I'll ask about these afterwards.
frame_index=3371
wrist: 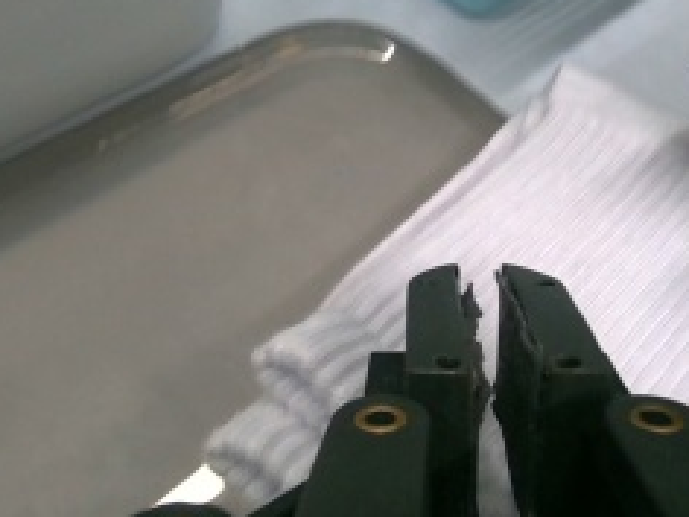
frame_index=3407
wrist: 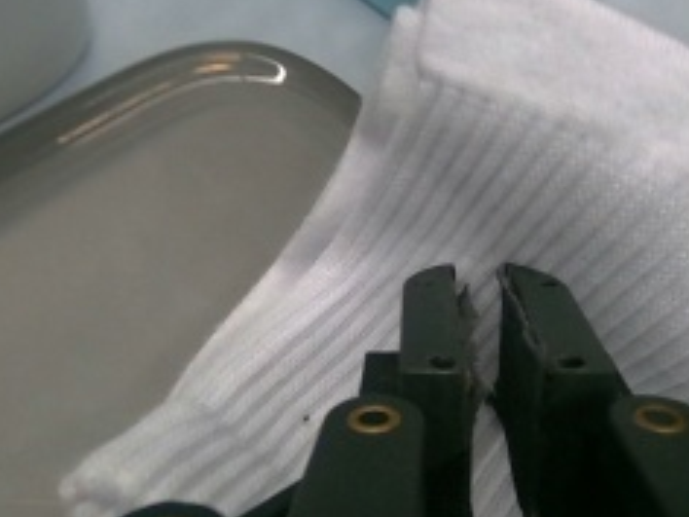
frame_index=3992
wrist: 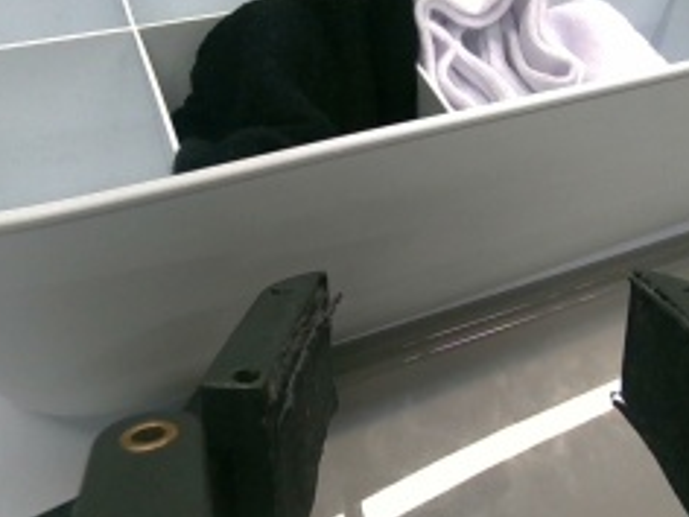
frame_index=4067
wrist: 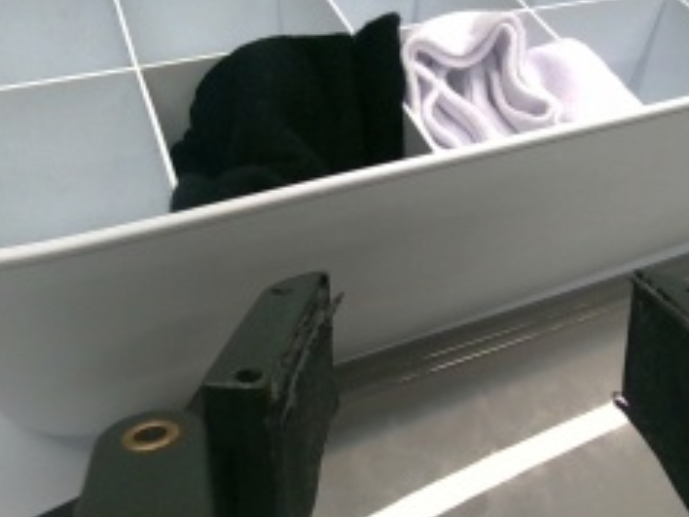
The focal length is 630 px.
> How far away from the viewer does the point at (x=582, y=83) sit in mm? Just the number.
173
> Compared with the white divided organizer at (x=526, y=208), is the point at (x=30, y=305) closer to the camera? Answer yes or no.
yes
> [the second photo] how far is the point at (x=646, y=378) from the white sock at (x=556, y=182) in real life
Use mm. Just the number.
32
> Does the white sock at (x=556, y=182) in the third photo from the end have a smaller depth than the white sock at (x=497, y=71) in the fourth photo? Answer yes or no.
yes
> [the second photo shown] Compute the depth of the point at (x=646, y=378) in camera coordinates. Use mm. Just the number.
87
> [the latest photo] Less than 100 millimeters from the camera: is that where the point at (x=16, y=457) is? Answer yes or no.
no
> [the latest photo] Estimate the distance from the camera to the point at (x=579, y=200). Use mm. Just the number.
154
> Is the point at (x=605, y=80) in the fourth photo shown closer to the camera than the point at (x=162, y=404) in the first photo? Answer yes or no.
no
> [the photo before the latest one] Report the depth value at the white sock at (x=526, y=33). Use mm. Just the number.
158
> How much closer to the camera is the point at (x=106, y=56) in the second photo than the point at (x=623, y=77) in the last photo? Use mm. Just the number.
78
